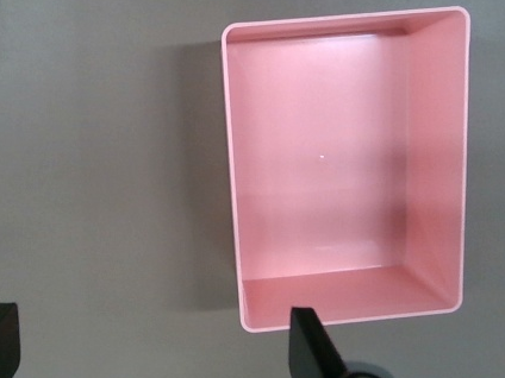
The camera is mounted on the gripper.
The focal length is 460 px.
Measured from the fingertips, the salmon-pink bin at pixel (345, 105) is 45 centimetres away.
